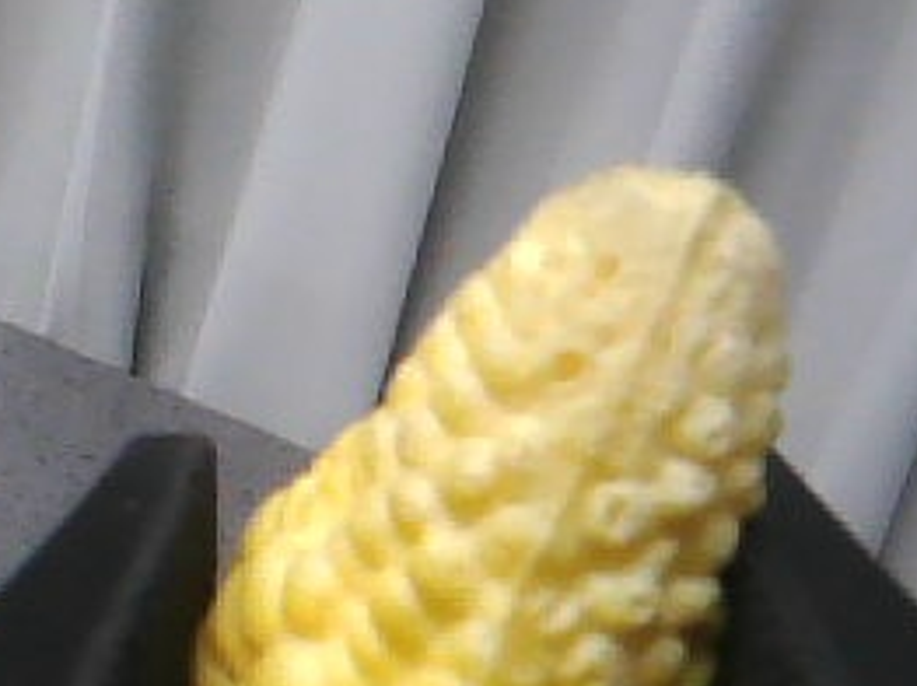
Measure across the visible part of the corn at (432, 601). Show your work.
Physical span: about 2.8 cm
Opposite edges: (237, 569), (707, 646)
Span in pixels = sqrt((707 - 237)^2 + (646 - 569)^2) = 476 px
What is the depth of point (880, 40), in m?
0.748
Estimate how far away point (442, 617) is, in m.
0.098
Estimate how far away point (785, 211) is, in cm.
78.9
